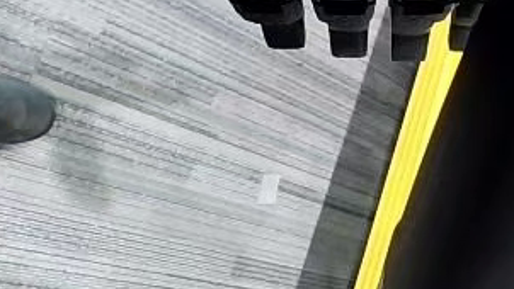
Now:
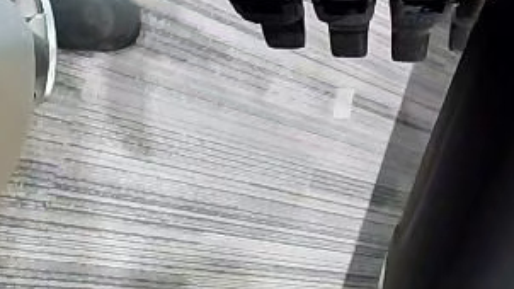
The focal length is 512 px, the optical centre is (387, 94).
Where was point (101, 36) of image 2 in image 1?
[11, 128]
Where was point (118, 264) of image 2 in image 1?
out of view
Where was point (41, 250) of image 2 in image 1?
out of view
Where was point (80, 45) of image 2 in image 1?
out of view
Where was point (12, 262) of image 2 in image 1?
out of view
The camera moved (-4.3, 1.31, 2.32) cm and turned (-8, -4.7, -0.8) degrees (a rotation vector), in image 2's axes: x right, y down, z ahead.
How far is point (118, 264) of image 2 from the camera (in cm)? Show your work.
Same point in image 1: out of view, so can't triangulate
Depth ≈ 53.0 cm
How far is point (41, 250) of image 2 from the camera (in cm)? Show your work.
Same point in image 1: out of view, so can't triangulate
Depth ≈ 49.4 cm
